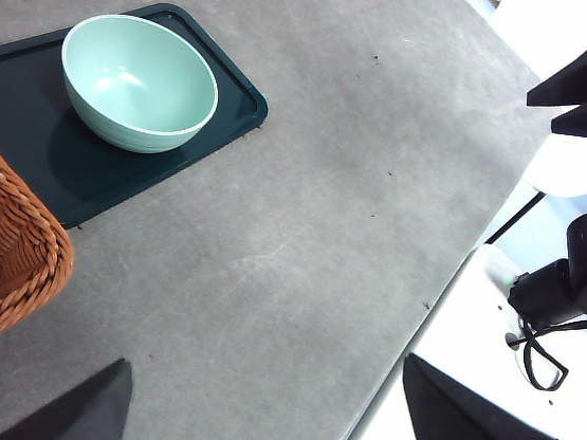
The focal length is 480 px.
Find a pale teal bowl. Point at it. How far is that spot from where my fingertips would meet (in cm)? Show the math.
Where the fingertips would meet: pixel (273, 369), depth ≈ 12.3 cm
Pale teal bowl: pixel (140, 85), depth ≈ 44.2 cm
Ahead = object depth − fingertip depth = 44.2 − 12.3 = 31.9 cm
Right of the fingertips ≈ -11.9 cm
Down from the fingertips ≈ -18.5 cm
Straight-line distance = √(ahead² + right² + down²) = √(31.9² + (-11.9)² + (-18.5)²) = 38.7 cm
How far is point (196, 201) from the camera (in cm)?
42.0
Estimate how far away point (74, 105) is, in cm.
37.5
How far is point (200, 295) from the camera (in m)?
0.38
